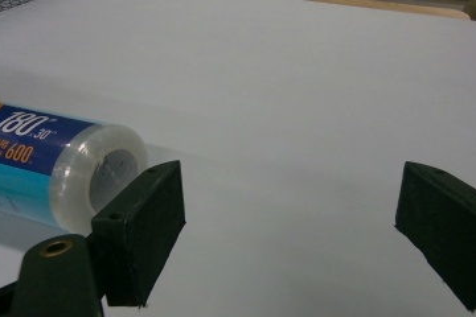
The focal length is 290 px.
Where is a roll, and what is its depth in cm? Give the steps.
Pixel: (64, 161)
Edges: (49, 224), (68, 118)
Size in pixels = sqrt((68 - 49)**2 + (224 - 118)**2) = 108 px
Actual size ~ 4.6 cm
Depth = focal length * actual size / size in pixels = 290 * 4.6 / 108 = 12.4 cm
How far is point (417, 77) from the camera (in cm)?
26.2
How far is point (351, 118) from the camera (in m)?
0.220
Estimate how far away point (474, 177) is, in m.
0.180
